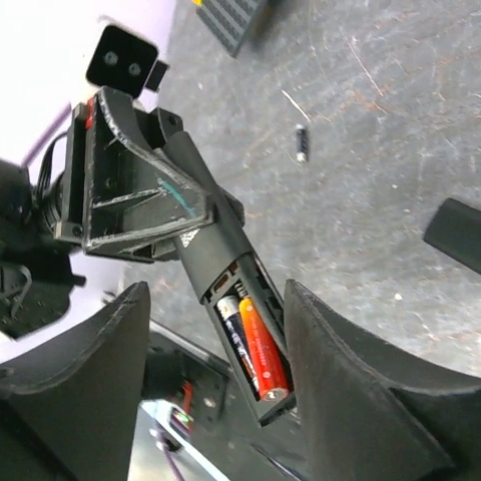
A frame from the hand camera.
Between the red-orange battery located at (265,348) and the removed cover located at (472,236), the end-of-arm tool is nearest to the red-orange battery.
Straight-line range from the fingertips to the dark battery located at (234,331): 4.2 centimeters.
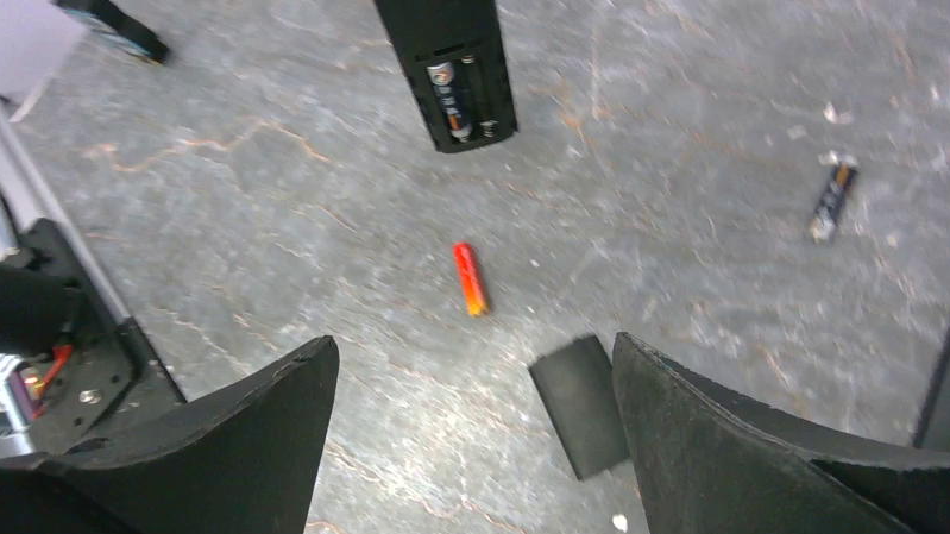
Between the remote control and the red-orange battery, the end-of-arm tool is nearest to the remote control.
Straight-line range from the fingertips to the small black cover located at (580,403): 12.2 centimeters.
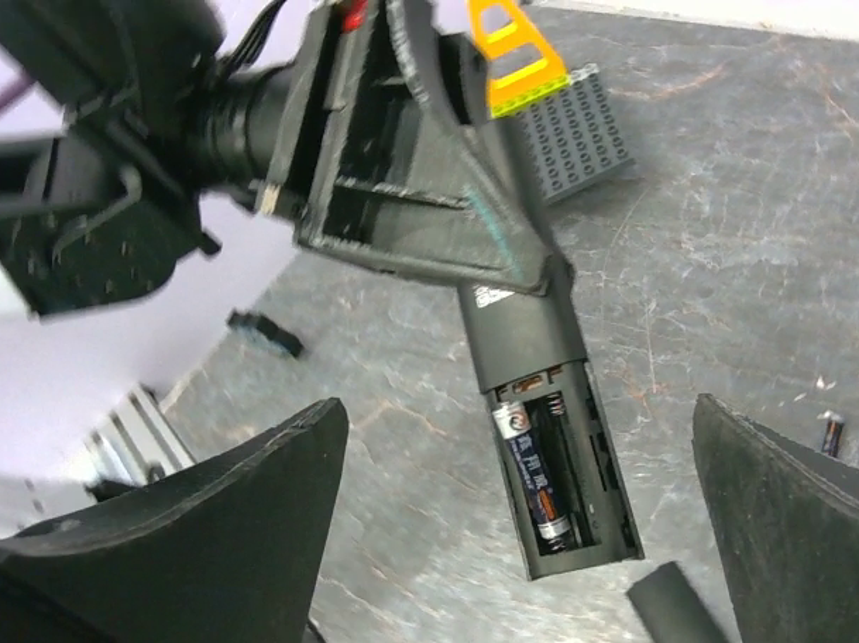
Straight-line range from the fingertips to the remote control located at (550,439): 4.2 centimeters.
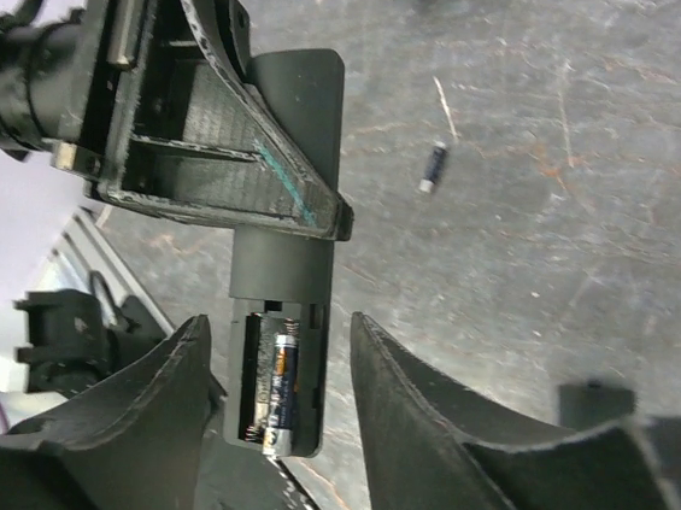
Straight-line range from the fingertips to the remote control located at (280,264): 4.4 centimeters.
